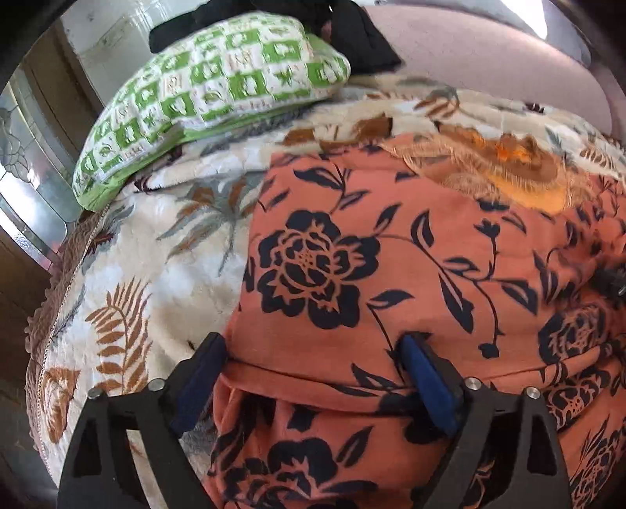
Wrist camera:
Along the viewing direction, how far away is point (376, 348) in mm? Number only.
101
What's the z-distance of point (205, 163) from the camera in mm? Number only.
240
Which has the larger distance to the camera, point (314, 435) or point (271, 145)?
point (271, 145)
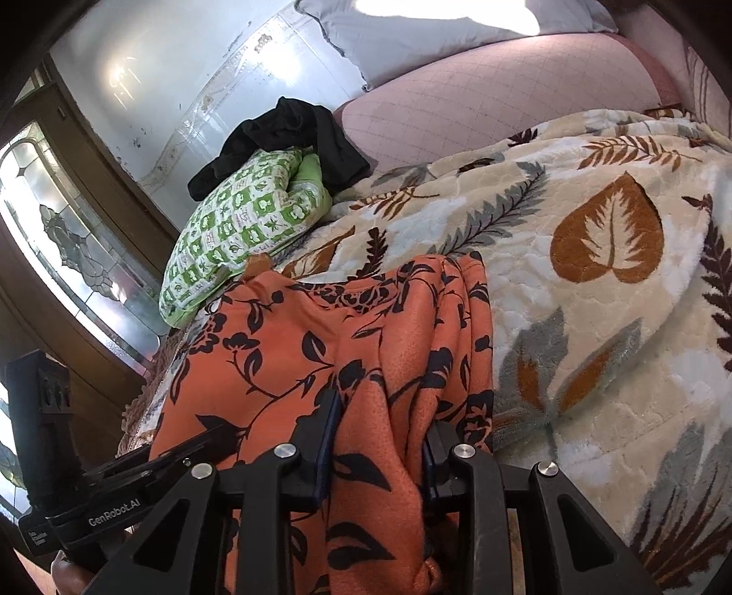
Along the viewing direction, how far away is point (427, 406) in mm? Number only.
96
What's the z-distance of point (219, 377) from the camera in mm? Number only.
169
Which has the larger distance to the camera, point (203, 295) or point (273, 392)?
point (203, 295)
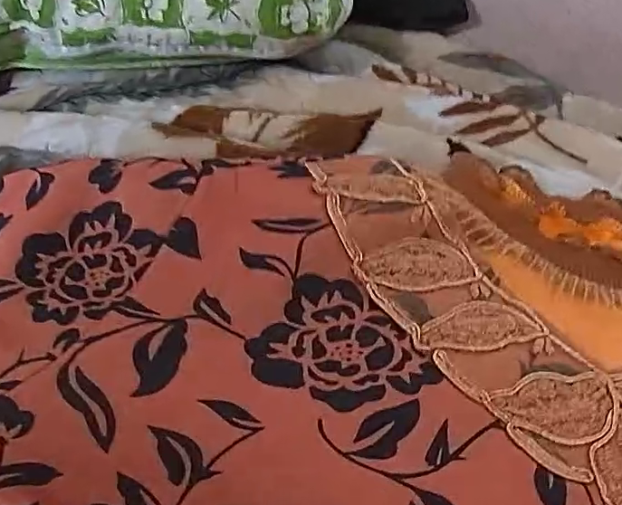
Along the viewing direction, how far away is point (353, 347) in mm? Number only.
217
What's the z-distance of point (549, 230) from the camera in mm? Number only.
275
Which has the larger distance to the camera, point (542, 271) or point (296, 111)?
point (296, 111)
